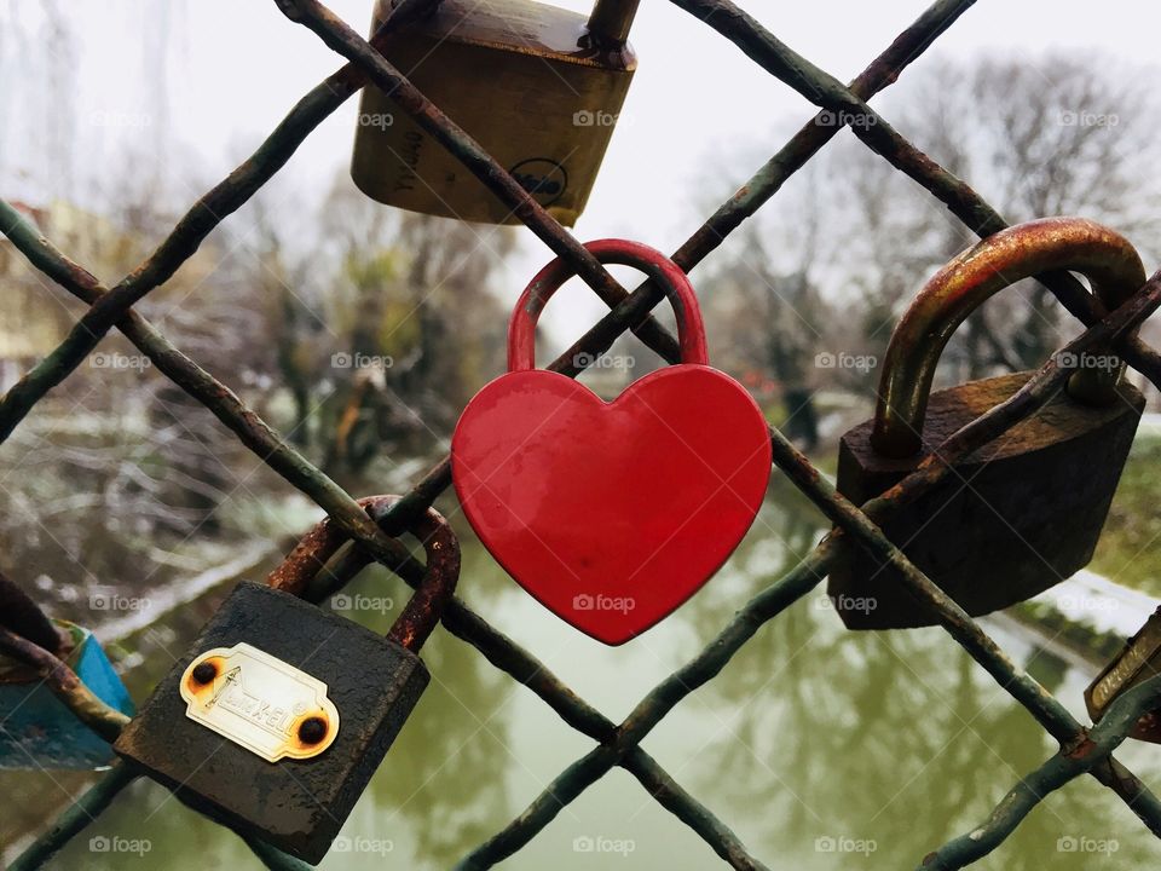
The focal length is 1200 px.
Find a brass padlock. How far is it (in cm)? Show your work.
Location: (1009, 476)
Edge pixels: (914, 624), (1081, 221)
Span in pixels = sqrt((1081 - 914)**2 + (624 - 221)**2) = 436 px
Actual span ~ 8.9 cm
Depth = focal length * actual span / span in pixels = 1200 * 8.9 / 436 = 24.5 cm
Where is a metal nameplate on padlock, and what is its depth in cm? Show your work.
Location: (260, 703)
Edge pixels: (185, 670), (336, 734)
Span in pixels = sqrt((336 - 185)**2 + (734 - 670)**2) = 164 px
Actual span ~ 2.8 cm
Depth = focal length * actual span / span in pixels = 1200 * 2.8 / 164 = 20.5 cm
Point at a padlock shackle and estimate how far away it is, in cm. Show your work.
Location: (975, 290)
Edge pixels: (876, 407), (1118, 232)
Span in pixels = sqrt((1118 - 876)**2 + (407 - 232)**2) = 299 px
Actual span ~ 5.6 cm
Depth = focal length * actual span / span in pixels = 1200 * 5.6 / 299 = 22.5 cm
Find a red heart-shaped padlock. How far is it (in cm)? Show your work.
Location: (611, 468)
Edge pixels: (604, 639), (622, 243)
Span in pixels = sqrt((622 - 604)**2 + (639 - 243)**2) = 396 px
Actual span ~ 7.0 cm
Depth = focal length * actual span / span in pixels = 1200 * 7.0 / 396 = 21.2 cm
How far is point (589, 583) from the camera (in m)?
0.213
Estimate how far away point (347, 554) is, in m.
0.234
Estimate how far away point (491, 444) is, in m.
0.210
